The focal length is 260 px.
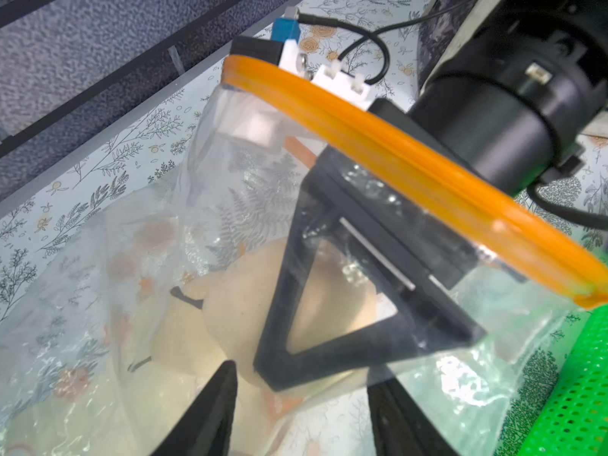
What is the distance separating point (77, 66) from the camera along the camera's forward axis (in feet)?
0.89

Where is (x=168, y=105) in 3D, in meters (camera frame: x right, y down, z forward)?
(-0.173, -0.146, 0.321)

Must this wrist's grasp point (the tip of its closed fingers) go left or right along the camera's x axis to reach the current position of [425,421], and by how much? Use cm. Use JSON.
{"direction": "right", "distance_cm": 3.4}

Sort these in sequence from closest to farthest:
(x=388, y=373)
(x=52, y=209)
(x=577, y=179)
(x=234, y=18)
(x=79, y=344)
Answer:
(x=388, y=373) < (x=79, y=344) < (x=52, y=209) < (x=577, y=179) < (x=234, y=18)

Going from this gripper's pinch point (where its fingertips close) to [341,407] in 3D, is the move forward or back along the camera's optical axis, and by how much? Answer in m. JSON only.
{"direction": "forward", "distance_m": 0.130}

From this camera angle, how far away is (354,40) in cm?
37.7

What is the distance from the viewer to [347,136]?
7.1 centimetres

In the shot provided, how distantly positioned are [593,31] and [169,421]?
0.32m

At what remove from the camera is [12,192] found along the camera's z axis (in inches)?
11.55

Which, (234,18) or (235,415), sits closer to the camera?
(235,415)

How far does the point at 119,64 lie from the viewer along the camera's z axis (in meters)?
0.30

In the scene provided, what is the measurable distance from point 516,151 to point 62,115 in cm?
41.2

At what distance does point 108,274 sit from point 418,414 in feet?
0.94

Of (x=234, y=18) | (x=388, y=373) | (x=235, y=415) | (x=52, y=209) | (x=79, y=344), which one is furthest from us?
(x=234, y=18)

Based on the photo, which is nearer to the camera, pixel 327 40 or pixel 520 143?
pixel 520 143

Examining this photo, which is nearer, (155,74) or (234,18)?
(155,74)

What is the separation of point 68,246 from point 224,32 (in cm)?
33.9

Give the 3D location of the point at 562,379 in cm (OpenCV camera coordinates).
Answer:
(23.1, 12.7, 23.5)

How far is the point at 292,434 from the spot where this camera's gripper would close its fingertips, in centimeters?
16.7

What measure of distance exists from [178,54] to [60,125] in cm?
16.7

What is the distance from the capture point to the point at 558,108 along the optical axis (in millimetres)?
83

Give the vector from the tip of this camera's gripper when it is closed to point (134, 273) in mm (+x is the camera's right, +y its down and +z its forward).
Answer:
(-167, -8, 156)

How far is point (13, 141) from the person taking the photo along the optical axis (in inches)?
10.44

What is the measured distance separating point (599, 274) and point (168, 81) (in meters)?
0.45

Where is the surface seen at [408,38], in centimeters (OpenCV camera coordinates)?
(15.7, -26.7, 38.7)

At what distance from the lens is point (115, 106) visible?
0.32 metres

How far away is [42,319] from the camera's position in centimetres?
23.3
